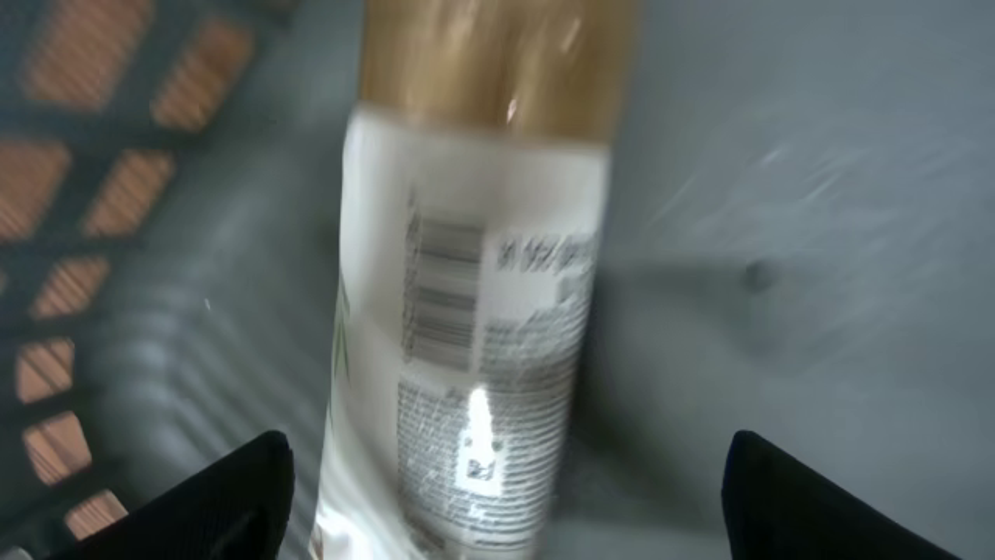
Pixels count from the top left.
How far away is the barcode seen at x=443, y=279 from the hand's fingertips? 3.8 centimeters
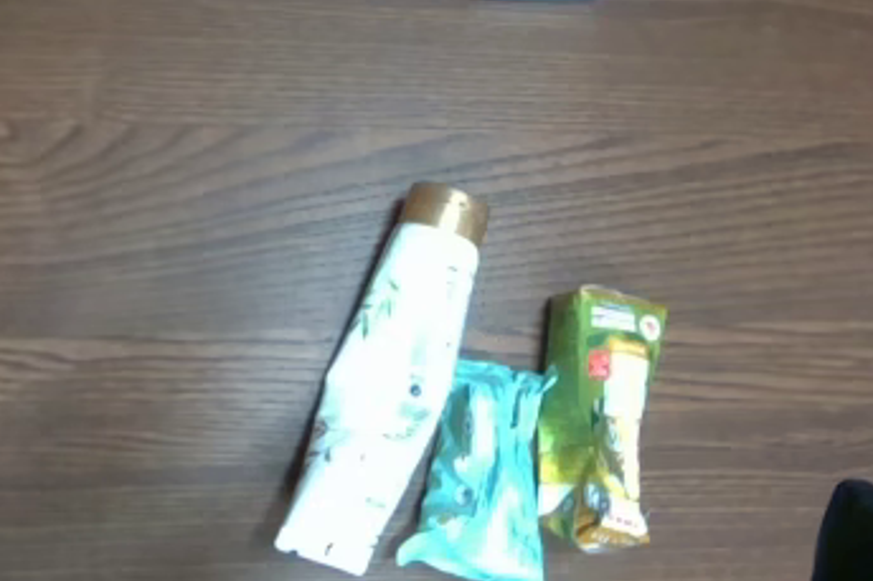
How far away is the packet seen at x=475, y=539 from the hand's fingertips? 35.6 centimeters
